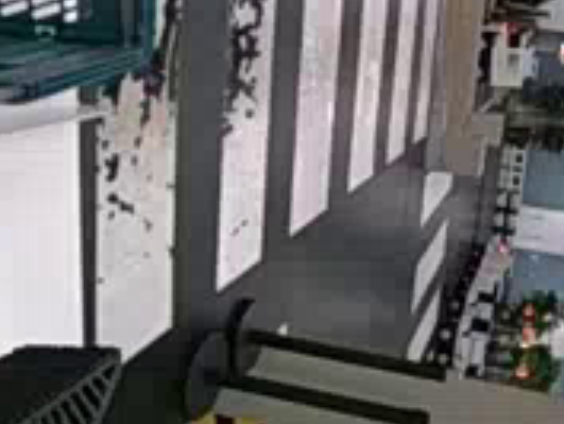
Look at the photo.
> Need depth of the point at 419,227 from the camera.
Maybe 678.3 centimeters.
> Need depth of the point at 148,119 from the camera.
Maybe 214.3 centimeters.
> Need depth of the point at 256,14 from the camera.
Maybe 266.9 centimeters.
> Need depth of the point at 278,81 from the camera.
Maybe 300.3 centimeters.
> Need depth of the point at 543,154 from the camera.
Maybe 1355.0 centimeters.
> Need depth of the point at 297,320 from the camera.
Maybe 379.6 centimeters.
